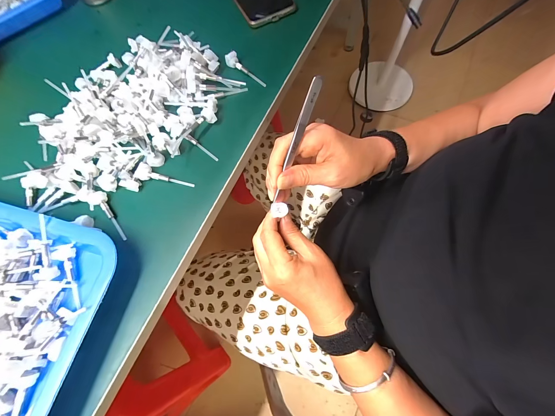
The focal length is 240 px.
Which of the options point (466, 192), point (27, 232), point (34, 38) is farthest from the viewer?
point (34, 38)

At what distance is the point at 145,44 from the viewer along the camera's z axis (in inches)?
13.11

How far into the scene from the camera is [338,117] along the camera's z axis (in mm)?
1274

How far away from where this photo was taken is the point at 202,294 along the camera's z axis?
0.482 meters

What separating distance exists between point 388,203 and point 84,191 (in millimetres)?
382

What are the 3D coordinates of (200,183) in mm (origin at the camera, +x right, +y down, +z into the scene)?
(-90, -28, 282)

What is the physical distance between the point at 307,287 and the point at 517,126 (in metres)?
0.257

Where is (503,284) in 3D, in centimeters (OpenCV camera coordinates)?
(17.3, 5.9, 18.5)

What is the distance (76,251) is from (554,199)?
0.448 m

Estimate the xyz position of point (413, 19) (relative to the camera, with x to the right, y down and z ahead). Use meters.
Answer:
(0.223, -0.309, 0.394)

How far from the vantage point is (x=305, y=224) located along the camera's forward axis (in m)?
0.474

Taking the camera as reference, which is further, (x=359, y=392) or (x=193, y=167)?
(x=193, y=167)

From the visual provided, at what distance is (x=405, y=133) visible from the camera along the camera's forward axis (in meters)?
0.310

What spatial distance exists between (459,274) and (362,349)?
0.367ft

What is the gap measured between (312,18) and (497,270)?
446 mm

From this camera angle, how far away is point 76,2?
1.341 ft

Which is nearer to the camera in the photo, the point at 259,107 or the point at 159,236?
the point at 159,236

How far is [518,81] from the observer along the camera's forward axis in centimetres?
28.0

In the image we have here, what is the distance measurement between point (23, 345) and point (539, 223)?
45.0 centimetres

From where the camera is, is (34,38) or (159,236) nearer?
(159,236)

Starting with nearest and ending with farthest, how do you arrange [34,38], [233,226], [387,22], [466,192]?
[466,192], [34,38], [233,226], [387,22]

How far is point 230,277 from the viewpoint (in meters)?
0.479

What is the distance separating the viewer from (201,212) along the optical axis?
0.278 meters
